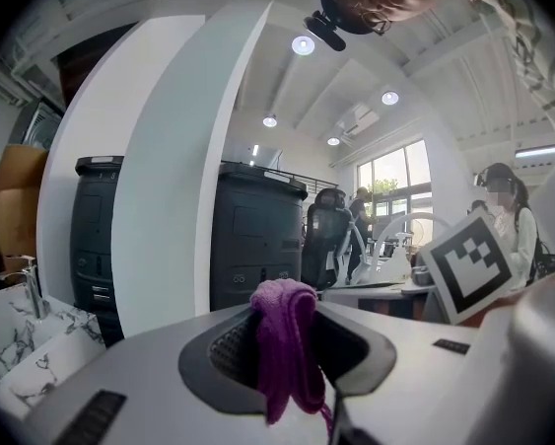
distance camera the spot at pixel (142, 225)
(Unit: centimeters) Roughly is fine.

26 centimeters

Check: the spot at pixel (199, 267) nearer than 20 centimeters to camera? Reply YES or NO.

NO

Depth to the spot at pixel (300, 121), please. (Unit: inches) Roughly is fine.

209 inches

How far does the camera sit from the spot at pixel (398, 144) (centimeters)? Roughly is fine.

386 centimeters

